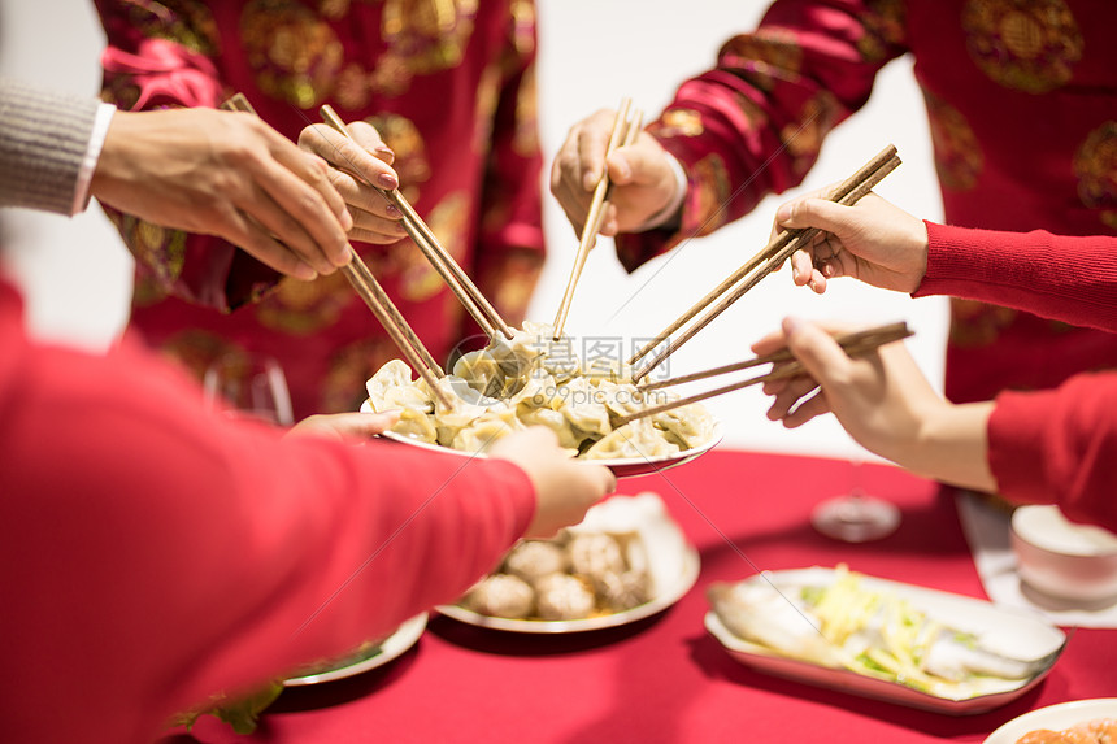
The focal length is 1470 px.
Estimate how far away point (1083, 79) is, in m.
1.218
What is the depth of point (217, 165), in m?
0.930
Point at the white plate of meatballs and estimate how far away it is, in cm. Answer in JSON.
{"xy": [586, 573], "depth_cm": 116.9}
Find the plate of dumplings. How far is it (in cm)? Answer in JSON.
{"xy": [543, 400], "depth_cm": 96.7}
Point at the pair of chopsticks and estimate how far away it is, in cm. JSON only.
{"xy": [377, 301], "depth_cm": 94.0}
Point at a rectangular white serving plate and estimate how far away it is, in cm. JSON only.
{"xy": [937, 608], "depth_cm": 112.6}
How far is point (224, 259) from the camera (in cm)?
117.4
